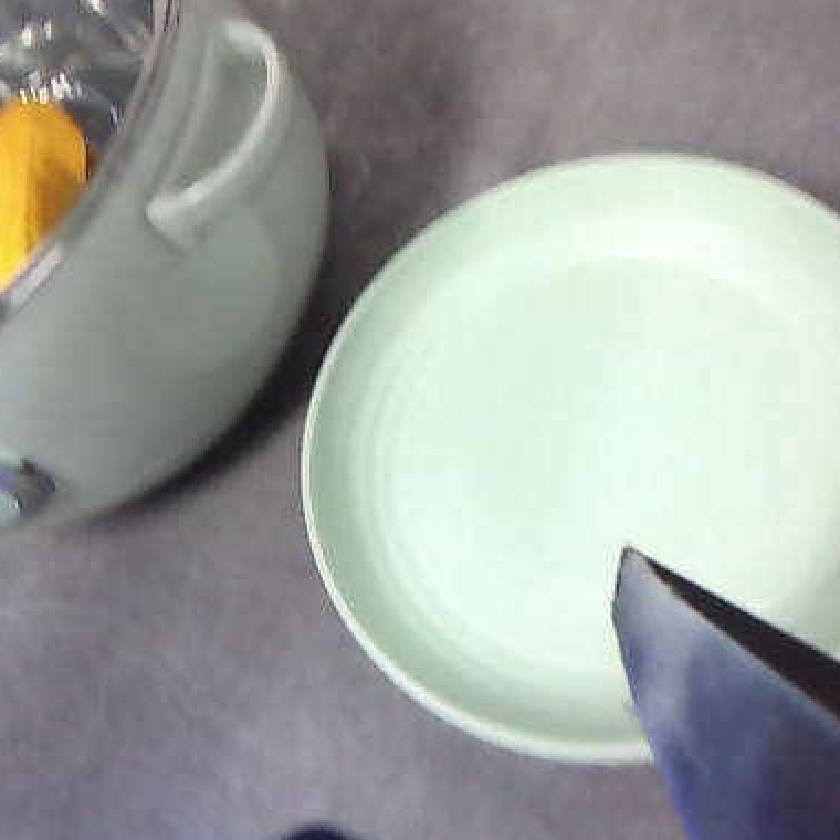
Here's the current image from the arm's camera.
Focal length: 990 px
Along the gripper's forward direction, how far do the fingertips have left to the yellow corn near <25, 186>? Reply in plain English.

Ignoring sideways offset, the yellow corn near <25, 186> is ahead of the fingertips along the tool axis by 11.3 in.

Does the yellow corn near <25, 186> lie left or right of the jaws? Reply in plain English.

Aligning the TCP with the yellow corn near <25, 186> requires a shift to the left.

